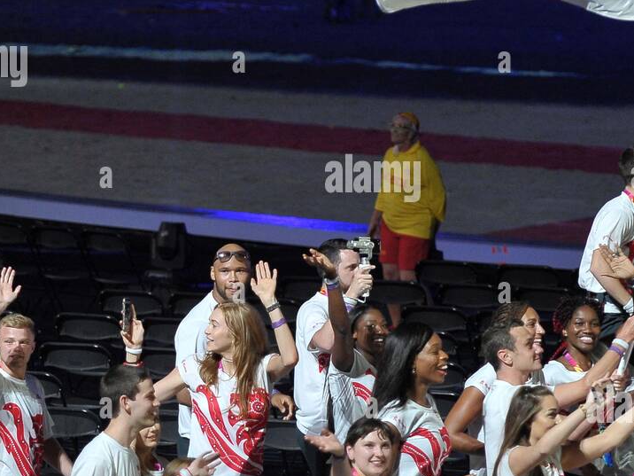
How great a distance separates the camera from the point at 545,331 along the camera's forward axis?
23.2 metres

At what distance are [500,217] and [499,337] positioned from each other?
16218 millimetres

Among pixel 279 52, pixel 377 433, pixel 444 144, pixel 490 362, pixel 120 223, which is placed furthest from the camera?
pixel 279 52

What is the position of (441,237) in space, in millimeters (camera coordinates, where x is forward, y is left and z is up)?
(29328, -1162, 8)

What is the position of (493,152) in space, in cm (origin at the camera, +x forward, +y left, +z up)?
(3525, -198, 95)

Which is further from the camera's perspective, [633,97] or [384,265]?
[633,97]

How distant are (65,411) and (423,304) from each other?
510 cm

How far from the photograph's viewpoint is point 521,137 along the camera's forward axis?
36.4m

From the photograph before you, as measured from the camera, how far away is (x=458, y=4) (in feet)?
177

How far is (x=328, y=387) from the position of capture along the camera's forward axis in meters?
15.6

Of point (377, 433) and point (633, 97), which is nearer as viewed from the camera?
point (377, 433)

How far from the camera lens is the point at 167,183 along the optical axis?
33.2m

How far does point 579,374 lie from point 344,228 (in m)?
14.2

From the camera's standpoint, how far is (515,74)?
1706 inches

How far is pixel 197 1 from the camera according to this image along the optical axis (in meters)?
52.7

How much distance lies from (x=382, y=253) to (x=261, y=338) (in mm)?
10177

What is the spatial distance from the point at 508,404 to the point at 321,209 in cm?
1730

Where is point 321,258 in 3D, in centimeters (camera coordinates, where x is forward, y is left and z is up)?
(1533, -2, -10)

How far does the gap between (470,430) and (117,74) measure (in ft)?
94.7

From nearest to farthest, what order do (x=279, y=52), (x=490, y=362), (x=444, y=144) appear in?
1. (x=490, y=362)
2. (x=444, y=144)
3. (x=279, y=52)

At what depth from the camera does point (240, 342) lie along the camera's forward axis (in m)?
14.4

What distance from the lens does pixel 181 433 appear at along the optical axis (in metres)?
15.6

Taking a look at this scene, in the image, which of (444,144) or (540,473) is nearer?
(540,473)
